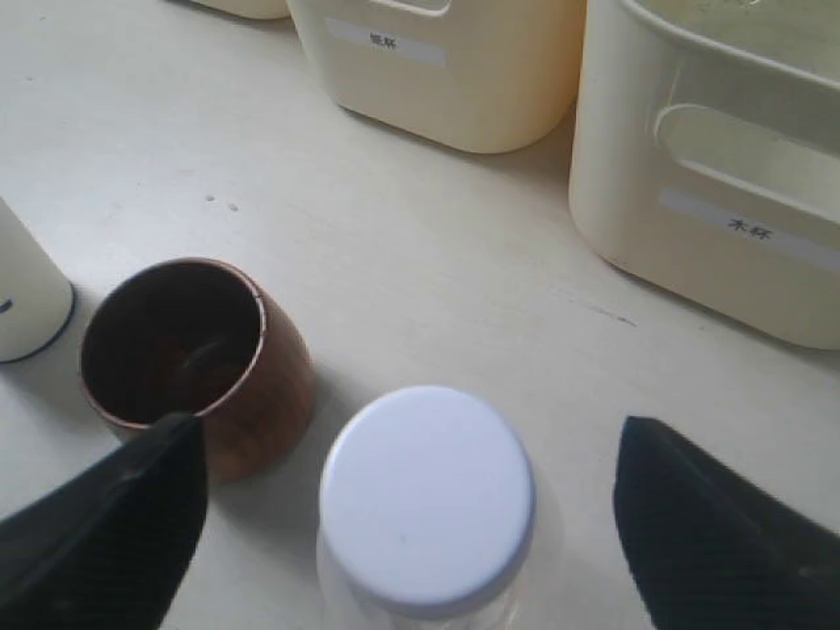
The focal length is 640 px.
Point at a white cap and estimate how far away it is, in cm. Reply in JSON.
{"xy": [429, 494], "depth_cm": 11.5}
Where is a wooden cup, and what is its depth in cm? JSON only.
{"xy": [198, 361], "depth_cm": 27.4}
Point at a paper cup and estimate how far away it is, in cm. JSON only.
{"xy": [20, 299], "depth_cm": 28.7}
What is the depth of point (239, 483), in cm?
27.6
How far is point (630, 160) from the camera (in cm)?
24.3
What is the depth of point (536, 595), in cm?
24.6
